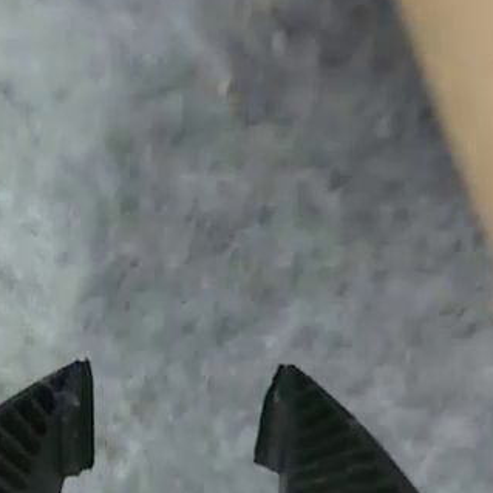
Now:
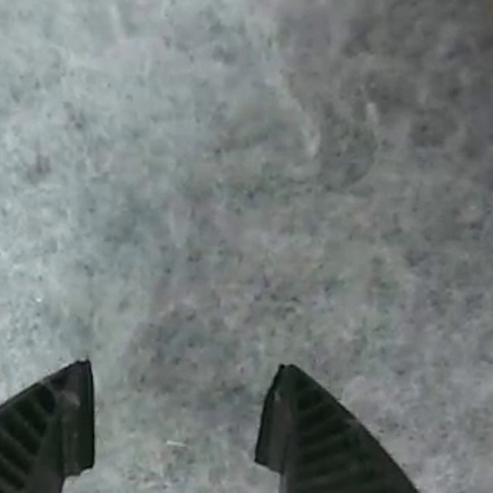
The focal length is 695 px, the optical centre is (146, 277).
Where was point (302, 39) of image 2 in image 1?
out of view
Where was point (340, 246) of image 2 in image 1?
[273, 179]
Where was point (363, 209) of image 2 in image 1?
[291, 140]
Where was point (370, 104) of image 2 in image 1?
[283, 35]
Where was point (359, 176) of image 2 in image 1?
[282, 108]
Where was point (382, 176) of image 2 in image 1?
[305, 105]
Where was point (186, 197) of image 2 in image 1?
[118, 150]
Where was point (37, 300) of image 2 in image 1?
out of view
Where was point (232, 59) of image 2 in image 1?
[143, 10]
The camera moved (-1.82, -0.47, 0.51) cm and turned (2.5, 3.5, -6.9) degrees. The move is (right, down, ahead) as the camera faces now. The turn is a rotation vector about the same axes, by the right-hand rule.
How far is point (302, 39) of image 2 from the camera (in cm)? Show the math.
Same point in image 1: out of view, so can't triangulate
Depth ≈ 12.4 cm
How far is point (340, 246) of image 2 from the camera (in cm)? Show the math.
Same point in image 1: (273, 179)
Lens distortion: small
Corrected for the turn = (273, 179) rotated by (-2.5, -3.5, 6.9) degrees = (238, 224)
Disparity in x = 238 - 340 = -102 px
Pixels from centre = 238 - 146 = 92 px
Depth = (focal length * move right - pixels from centre * move ahead) / disparity = (695 * (-1.82) - 92 * 0.51) / (-102) = (-1264.9 - 46.92) / (-102) = -1311.82 / (-102) = 12.9 cm
